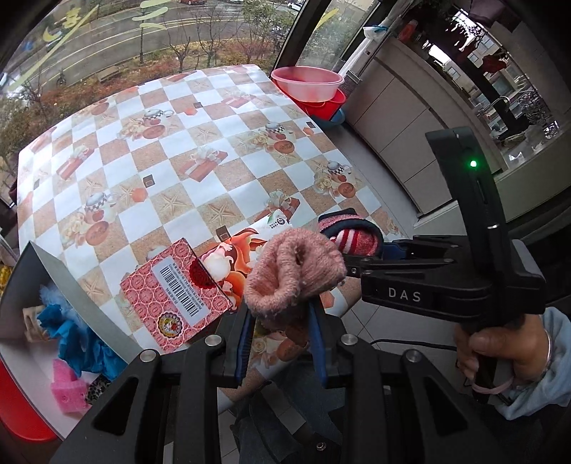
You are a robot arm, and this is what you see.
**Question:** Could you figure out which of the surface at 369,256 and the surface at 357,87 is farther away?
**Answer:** surface at 357,87

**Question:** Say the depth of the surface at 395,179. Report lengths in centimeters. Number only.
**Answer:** 149.5

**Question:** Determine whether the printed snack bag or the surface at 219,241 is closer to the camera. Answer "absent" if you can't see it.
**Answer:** printed snack bag

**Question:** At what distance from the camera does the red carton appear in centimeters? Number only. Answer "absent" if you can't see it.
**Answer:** 16.8

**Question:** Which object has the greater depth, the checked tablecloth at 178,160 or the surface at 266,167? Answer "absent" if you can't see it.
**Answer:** surface at 266,167

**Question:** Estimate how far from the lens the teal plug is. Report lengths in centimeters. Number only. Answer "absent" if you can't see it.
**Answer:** absent

